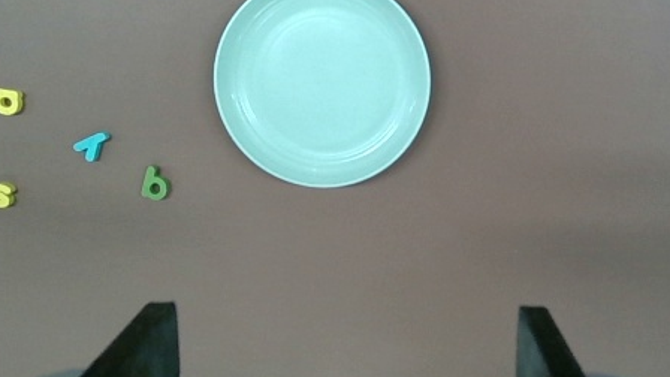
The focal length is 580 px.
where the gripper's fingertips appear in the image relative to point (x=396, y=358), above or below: Above.
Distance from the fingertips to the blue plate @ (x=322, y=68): 39.9 cm.
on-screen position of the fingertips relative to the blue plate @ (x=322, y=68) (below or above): Below.
